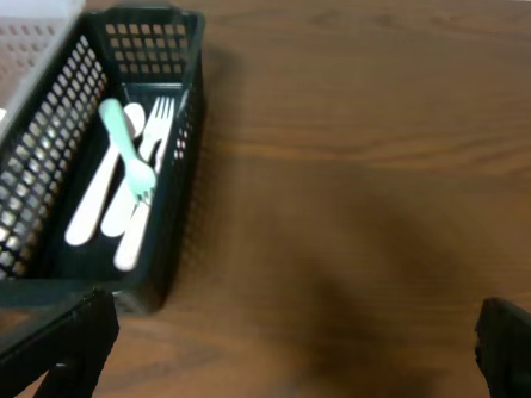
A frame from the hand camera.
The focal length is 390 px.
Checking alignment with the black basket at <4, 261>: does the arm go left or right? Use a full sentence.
Compared with the jaws, the black basket is off to the left.
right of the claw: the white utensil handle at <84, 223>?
No
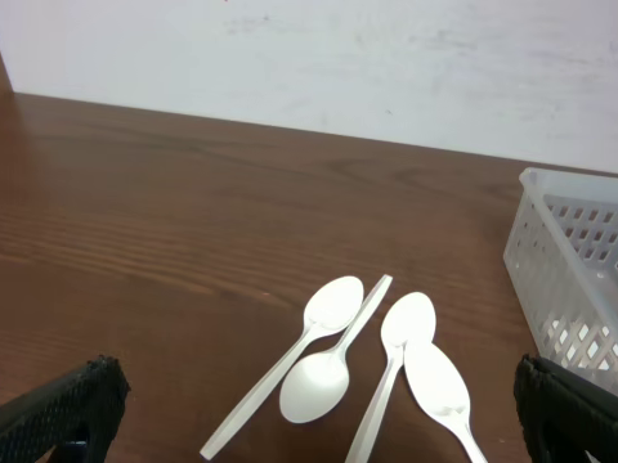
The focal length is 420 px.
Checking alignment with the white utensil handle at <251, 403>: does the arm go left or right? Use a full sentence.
Compared with the jaws, the white utensil handle at <251, 403> is off to the left.
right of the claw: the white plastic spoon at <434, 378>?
Yes
